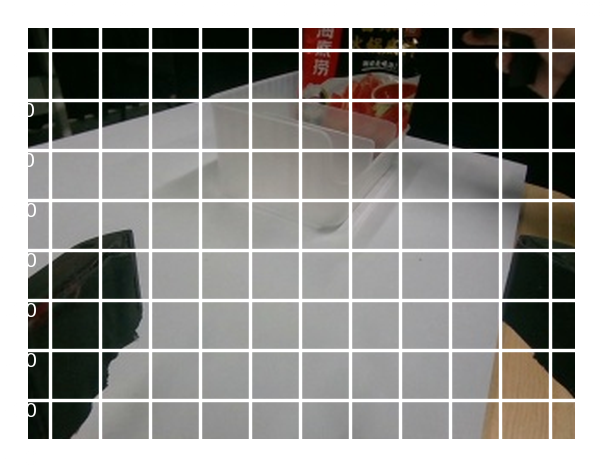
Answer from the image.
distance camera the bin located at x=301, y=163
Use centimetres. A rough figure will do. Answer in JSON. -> {"answer_cm": 30}
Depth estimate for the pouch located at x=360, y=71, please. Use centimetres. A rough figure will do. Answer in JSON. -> {"answer_cm": 44}
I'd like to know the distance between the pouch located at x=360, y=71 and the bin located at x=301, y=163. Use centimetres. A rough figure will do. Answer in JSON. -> {"answer_cm": 20}
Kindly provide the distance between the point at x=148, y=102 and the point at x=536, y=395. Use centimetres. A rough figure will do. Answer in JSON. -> {"answer_cm": 283}
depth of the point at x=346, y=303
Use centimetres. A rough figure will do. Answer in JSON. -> {"answer_cm": 27}
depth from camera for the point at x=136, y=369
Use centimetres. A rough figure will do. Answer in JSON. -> {"answer_cm": 20}
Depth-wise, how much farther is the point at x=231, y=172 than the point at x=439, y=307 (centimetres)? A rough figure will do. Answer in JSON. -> {"answer_cm": 7}
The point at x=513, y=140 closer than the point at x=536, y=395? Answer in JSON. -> {"answer": false}
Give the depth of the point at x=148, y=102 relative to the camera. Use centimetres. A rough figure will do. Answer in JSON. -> {"answer_cm": 257}
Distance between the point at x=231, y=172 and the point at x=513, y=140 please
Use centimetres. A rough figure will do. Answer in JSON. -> {"answer_cm": 46}
